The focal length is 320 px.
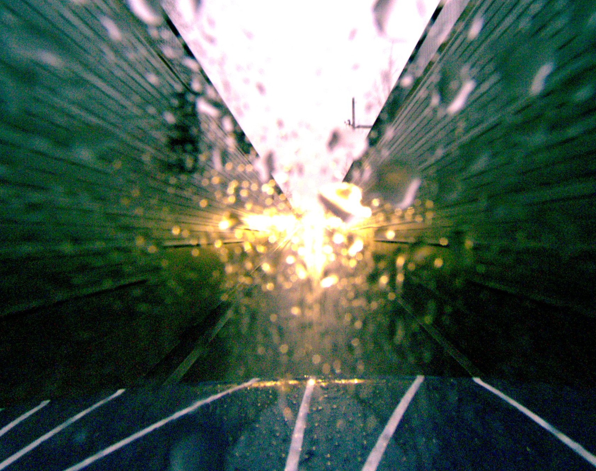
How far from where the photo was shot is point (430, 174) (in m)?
5.83

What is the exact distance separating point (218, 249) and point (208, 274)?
1.15m

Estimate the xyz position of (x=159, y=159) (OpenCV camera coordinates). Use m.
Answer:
(-2.40, -1.31, 5.59)

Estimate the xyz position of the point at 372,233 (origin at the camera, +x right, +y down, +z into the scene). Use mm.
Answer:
(2820, -53, 11992)

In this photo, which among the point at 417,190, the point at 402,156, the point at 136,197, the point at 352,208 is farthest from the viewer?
the point at 352,208

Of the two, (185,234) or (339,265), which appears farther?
(339,265)

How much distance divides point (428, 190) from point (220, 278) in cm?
559

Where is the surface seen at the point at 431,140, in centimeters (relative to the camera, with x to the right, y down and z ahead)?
(248, -175, 572)

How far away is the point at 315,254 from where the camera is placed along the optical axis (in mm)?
12572

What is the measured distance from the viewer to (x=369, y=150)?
1326 cm

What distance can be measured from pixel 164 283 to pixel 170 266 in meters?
0.36

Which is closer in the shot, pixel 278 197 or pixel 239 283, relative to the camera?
pixel 239 283

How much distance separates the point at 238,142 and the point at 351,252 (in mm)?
6206

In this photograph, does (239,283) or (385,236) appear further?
(385,236)

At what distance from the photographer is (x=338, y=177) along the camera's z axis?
45.2 meters

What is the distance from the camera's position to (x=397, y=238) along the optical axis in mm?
8336

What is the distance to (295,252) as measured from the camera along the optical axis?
13.6 metres

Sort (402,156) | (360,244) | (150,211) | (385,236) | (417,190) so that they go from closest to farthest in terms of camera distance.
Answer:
(150,211) → (417,190) → (402,156) → (385,236) → (360,244)

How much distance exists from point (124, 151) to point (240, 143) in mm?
8571

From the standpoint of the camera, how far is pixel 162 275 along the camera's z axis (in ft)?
18.7

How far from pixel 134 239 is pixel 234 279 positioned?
151 inches

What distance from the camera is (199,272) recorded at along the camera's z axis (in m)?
7.65

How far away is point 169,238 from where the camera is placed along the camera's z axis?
238 inches
